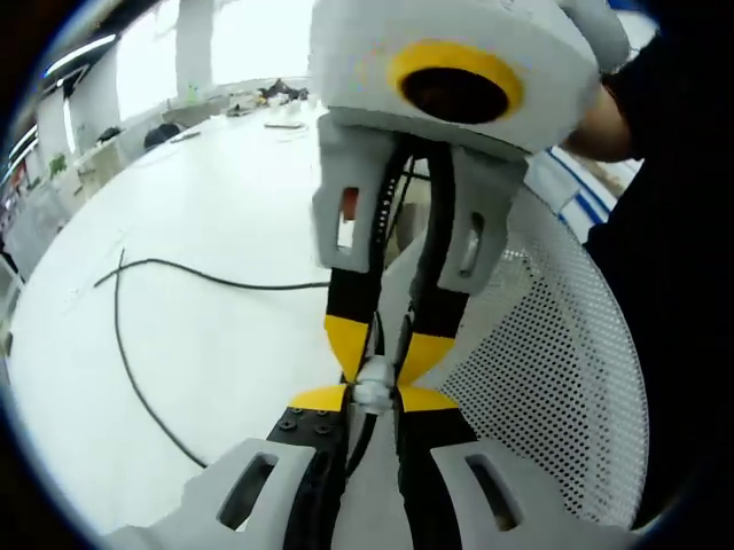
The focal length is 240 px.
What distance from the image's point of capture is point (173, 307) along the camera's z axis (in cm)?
26.2

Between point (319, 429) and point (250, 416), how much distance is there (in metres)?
0.198

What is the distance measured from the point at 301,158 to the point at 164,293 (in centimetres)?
49.9

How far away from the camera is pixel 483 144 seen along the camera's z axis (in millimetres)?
62

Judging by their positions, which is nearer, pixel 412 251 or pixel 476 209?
pixel 476 209

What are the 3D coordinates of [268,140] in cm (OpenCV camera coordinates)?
(-35.7, -47.8, 70.0)

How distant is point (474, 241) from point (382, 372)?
7.1cm

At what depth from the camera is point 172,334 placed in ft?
0.780

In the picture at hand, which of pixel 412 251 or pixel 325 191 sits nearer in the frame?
pixel 325 191

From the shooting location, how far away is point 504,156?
0.065 m

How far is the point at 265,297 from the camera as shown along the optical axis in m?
0.304

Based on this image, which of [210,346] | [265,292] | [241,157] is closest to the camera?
[210,346]

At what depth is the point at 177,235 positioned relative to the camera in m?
0.353

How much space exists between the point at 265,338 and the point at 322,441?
0.232 m

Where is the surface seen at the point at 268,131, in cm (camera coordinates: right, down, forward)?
(-40.4, -57.6, 77.5)

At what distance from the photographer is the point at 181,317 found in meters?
0.256

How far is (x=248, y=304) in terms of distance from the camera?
0.958 ft

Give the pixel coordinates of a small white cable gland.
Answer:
(371, 384)
